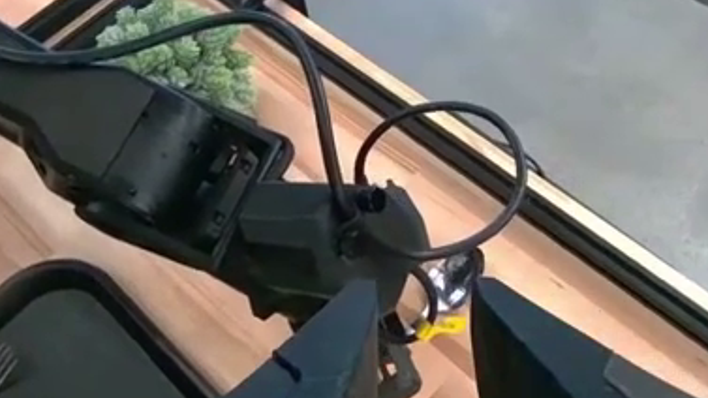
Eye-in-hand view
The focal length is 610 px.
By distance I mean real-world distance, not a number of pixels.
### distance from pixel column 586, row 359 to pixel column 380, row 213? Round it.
22 centimeters

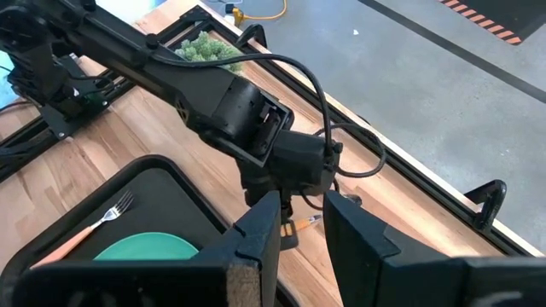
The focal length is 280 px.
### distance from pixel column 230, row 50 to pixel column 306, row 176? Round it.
34 centimeters

